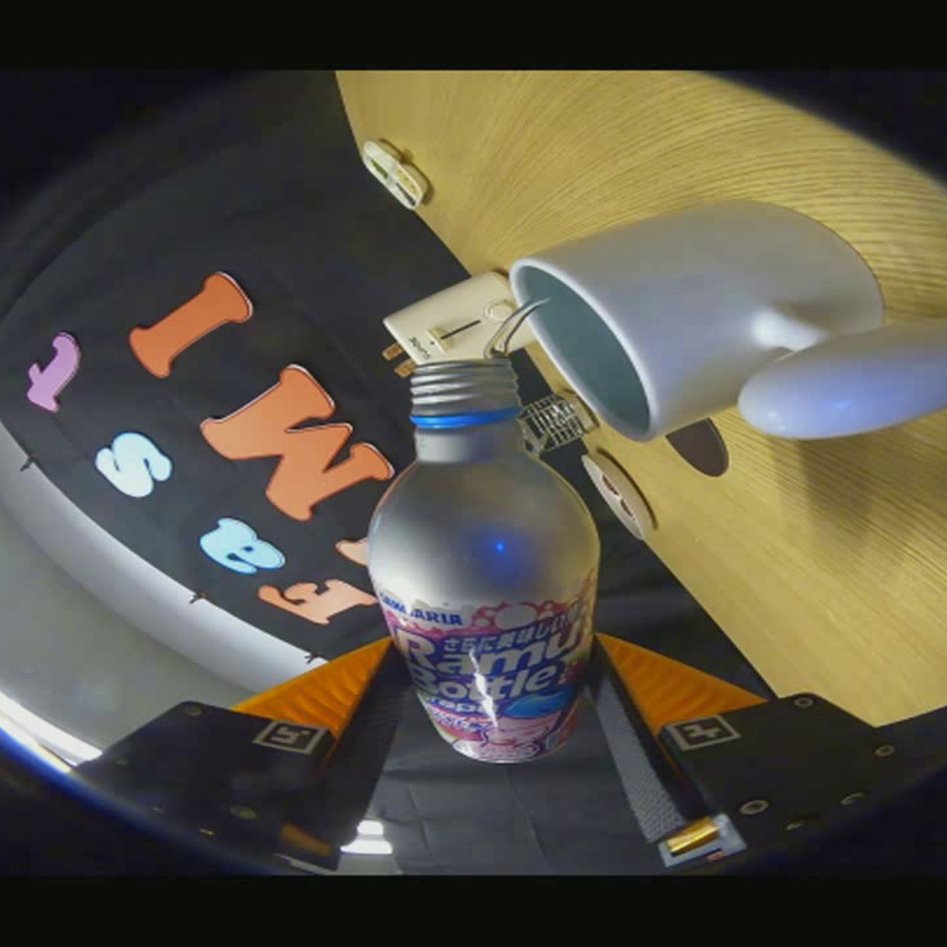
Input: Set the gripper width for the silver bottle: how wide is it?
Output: 6.0 centimetres
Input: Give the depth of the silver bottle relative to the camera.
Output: 9.9 centimetres
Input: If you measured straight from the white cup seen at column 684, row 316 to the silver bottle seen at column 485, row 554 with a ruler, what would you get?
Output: 8.3 centimetres
